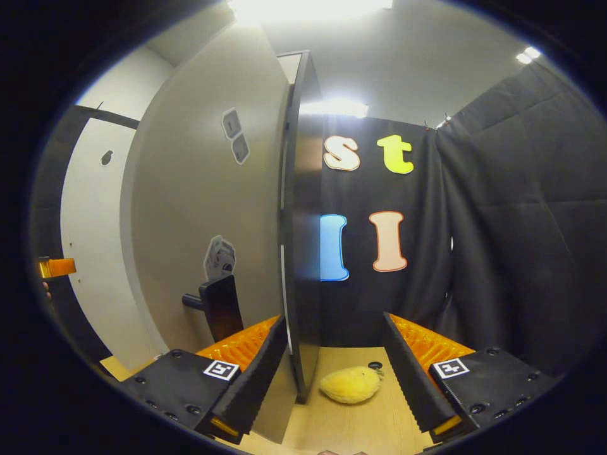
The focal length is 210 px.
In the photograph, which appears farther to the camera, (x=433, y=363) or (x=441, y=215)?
(x=441, y=215)

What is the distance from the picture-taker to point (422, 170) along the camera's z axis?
3.077ft

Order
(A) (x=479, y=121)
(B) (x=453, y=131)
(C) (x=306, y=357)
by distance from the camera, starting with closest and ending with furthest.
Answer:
1. (C) (x=306, y=357)
2. (A) (x=479, y=121)
3. (B) (x=453, y=131)

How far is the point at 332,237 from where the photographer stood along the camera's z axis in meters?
0.788

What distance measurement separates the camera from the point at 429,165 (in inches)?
36.46

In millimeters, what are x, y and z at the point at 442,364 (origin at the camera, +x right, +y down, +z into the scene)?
(59, 70, 53)

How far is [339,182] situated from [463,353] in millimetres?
877

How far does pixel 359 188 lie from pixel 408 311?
751mm

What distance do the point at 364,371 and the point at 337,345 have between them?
42.9cm

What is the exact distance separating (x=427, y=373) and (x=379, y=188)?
953 mm

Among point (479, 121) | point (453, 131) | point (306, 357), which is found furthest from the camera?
point (453, 131)

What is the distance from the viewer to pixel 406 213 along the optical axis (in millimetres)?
897

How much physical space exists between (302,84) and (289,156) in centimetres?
17.6

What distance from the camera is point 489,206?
0.525 m

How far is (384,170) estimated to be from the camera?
0.921 m

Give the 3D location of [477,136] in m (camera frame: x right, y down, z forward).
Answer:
(0.735, -0.476, 0.545)

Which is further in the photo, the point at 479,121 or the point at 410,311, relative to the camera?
the point at 410,311

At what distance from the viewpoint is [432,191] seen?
893 mm

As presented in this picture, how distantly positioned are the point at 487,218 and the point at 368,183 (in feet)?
1.892

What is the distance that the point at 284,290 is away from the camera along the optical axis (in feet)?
0.996

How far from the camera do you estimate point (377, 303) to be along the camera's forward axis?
843 mm

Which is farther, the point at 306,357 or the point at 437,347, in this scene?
the point at 306,357

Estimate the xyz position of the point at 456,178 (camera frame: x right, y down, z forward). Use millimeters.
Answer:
(745, -289, 760)
